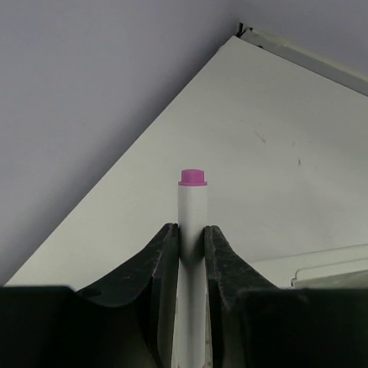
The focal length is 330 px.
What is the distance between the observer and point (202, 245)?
0.464ft

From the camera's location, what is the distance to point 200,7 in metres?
0.416

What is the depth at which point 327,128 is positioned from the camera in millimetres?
398

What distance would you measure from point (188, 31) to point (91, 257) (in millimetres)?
297

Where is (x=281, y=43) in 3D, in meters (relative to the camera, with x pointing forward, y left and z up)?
(0.490, -0.147, 0.211)

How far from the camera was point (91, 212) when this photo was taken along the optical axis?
37.5cm

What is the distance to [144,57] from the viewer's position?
37.8 centimetres

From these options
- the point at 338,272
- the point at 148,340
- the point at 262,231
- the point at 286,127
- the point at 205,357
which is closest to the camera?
the point at 148,340

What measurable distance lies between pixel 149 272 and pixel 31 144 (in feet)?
0.861

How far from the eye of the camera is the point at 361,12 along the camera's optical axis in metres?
0.388

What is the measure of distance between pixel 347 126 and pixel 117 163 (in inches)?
11.26

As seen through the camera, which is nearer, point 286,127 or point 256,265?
point 256,265

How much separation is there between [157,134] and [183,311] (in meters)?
0.299

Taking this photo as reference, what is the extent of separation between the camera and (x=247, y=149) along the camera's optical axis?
39.3 centimetres

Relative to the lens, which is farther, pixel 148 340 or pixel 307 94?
pixel 307 94

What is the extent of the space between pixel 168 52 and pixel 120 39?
0.090 m

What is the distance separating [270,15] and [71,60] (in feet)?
1.028

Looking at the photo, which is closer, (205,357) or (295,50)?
(205,357)

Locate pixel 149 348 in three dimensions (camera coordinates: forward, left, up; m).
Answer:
(0.068, 0.007, -0.035)

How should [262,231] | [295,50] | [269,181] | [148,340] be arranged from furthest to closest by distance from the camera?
[295,50] > [269,181] > [262,231] > [148,340]

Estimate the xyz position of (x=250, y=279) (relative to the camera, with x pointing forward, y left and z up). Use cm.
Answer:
(8.4, -1.7, -2.5)

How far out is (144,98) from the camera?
41.6cm

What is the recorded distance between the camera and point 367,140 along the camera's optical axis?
38.5 centimetres
